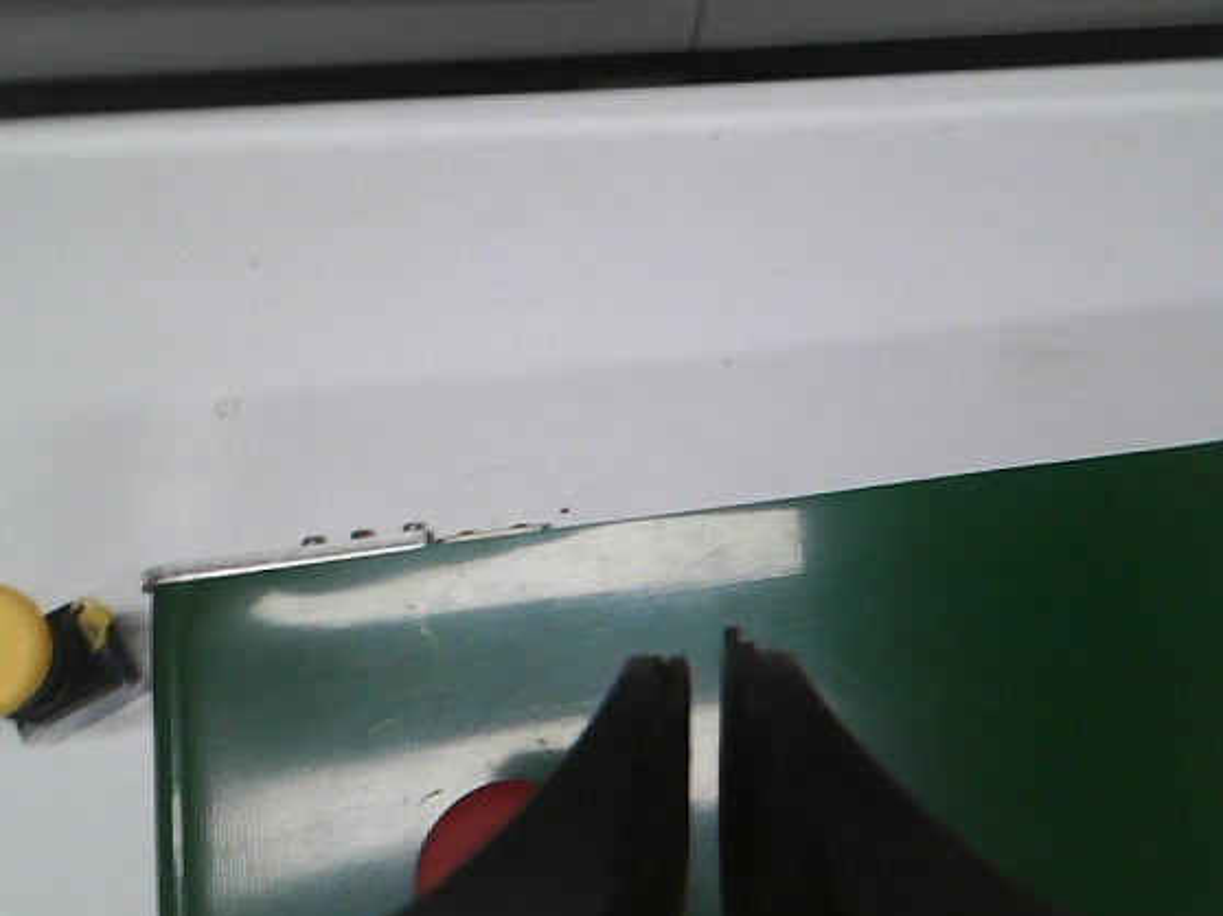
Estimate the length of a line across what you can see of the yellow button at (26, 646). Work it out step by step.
True size: about 2.8 cm
Edge pixels: (26, 597), (26, 702)
Apparent size = 702 - 597 = 105 px
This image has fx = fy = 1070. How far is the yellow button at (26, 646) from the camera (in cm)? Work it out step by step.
Distance = focal length * true size / apparent size = 1070 * 2.8 / 105 = 28.5 cm
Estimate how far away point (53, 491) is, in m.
0.368
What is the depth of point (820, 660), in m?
0.310
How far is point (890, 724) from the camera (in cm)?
30.8
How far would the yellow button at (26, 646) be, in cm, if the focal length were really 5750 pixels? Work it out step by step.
Distance = focal length * true size / apparent size = 5750 * 2.8 / 105 = 153.3 cm
